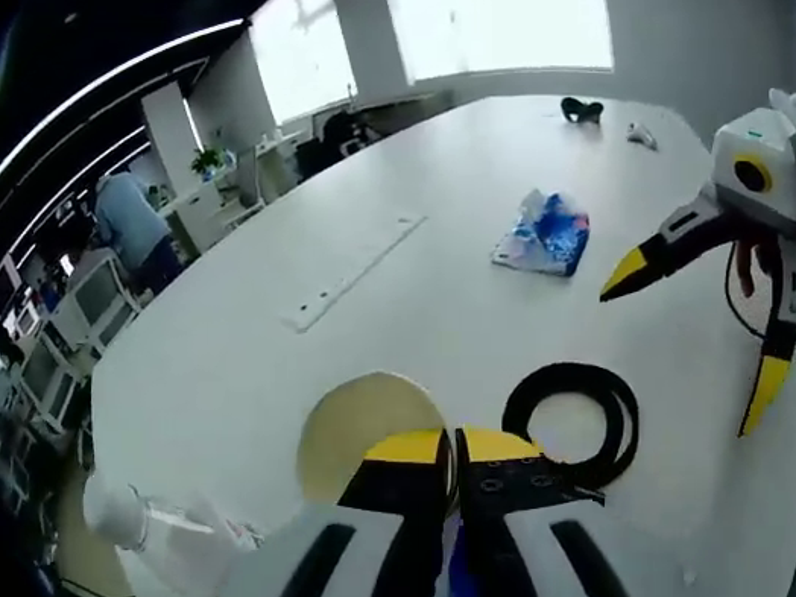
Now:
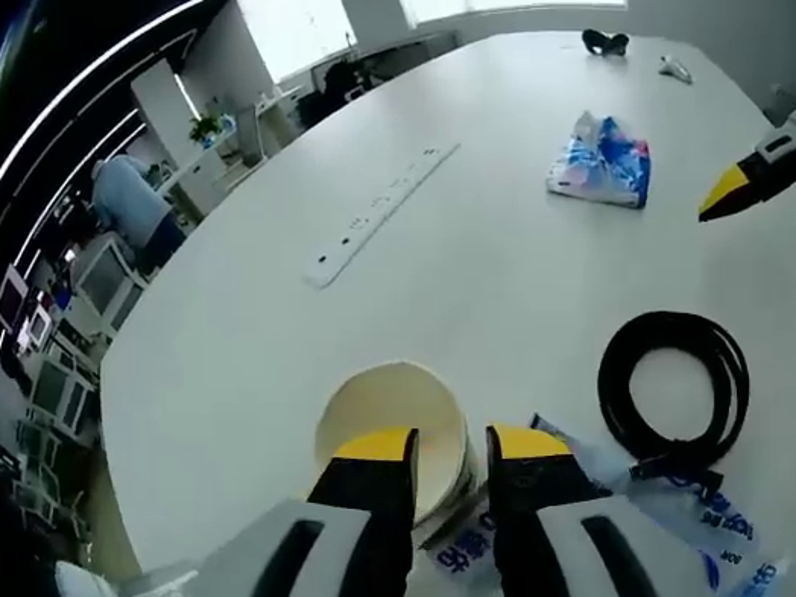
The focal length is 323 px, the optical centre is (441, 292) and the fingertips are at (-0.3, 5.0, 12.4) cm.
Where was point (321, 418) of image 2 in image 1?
[300, 438]
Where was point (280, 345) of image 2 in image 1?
[262, 375]
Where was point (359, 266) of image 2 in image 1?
[332, 317]
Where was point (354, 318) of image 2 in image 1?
[323, 358]
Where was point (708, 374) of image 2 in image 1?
[603, 411]
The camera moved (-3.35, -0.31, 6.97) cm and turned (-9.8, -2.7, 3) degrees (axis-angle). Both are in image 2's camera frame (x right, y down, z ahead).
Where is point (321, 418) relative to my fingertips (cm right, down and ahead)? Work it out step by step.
Same point in image 1: (300, 438)
Lens distortion: too large to triangulate
Estimated depth ≈ 13.3 cm
Right of the camera ≈ -5.5 cm
Down from the camera ≈ 5.8 cm
Offset = (right, down, depth) - fingertips = (-5.5, 5.8, 13.3) - (-0.3, 5.0, 12.4) = (-5.2, 0.8, 0.9) cm
Between the fingers? no
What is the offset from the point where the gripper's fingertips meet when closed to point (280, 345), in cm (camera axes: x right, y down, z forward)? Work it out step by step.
Same point in image 1: (262, 375)
Lens distortion: too large to triangulate
Estimated depth ≈ 28.1 cm
Right of the camera ≈ -15.6 cm
Down from the camera ≈ 5.2 cm
Offset = (right, down, depth) - fingertips = (-15.6, 5.2, 28.1) - (-0.3, 5.0, 12.4) = (-15.3, 0.2, 15.7) cm
Between the fingers? no
